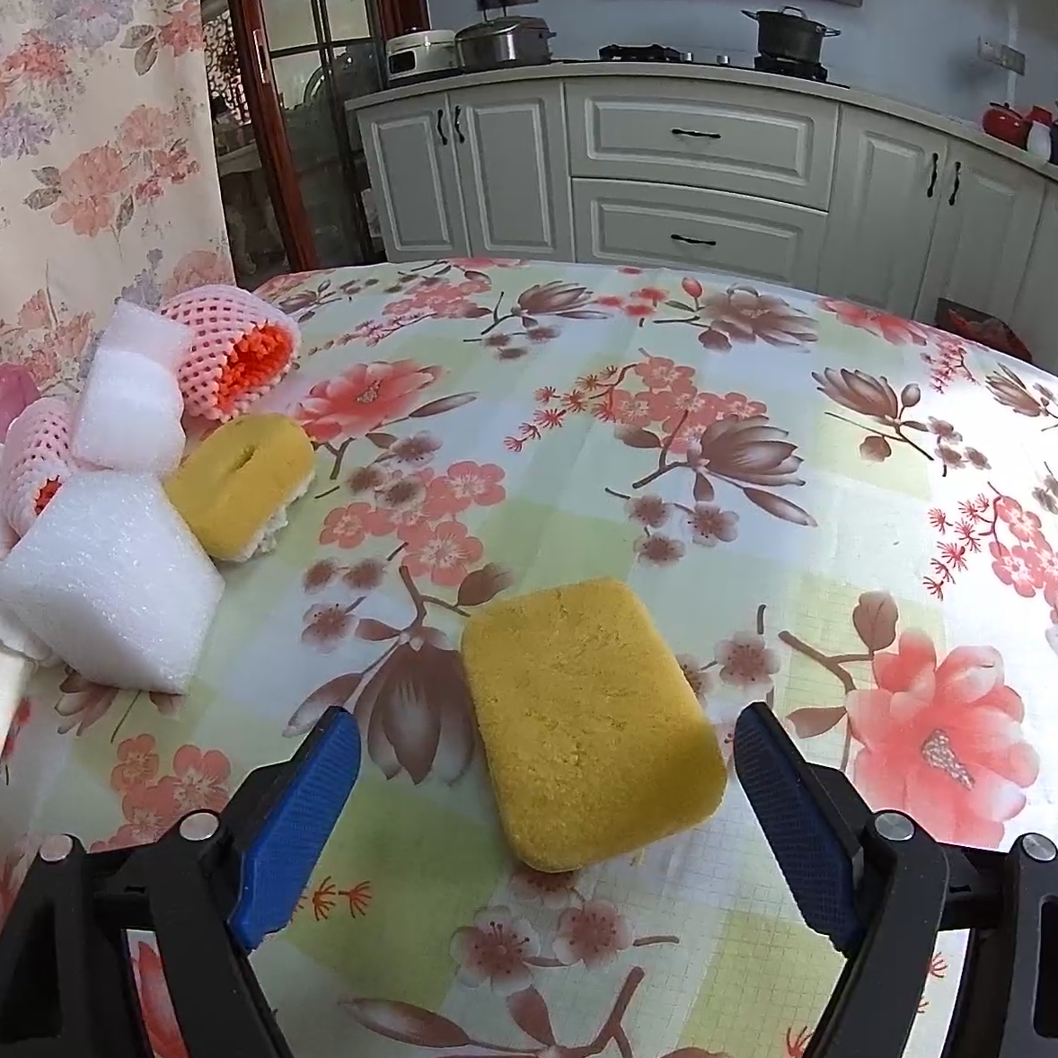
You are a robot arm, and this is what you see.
Query: How wide does the yellow sponge @ (601, 753) measure?
Result: 4.8 cm
Query: Find the distance between the yellow sponge @ (601, 753) and the camera.
Result: 11.3 cm
